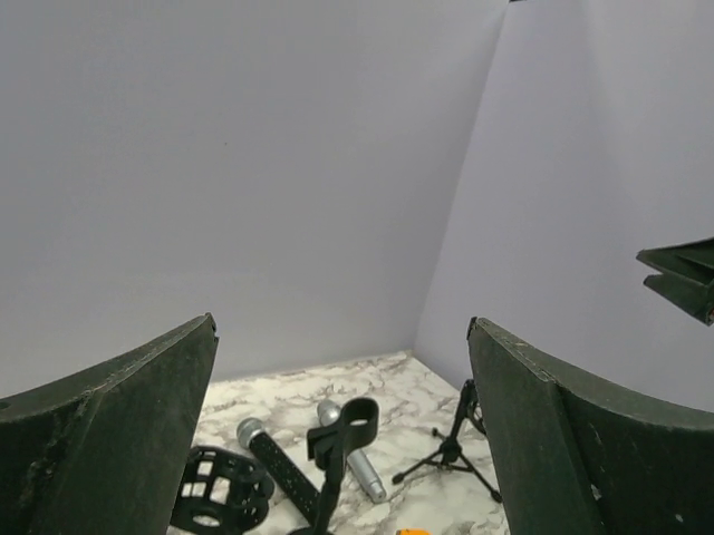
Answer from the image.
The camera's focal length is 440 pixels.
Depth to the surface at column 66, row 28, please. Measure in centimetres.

That's 59.2cm.

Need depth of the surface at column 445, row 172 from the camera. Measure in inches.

The surface at column 445, row 172 sits about 44.0in away.

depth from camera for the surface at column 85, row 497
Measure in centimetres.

7.7cm.

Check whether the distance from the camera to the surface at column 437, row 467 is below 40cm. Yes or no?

no

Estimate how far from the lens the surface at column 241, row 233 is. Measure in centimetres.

About 85.2cm from the camera.

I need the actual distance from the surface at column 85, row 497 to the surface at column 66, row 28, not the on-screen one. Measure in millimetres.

Looks like 728mm.

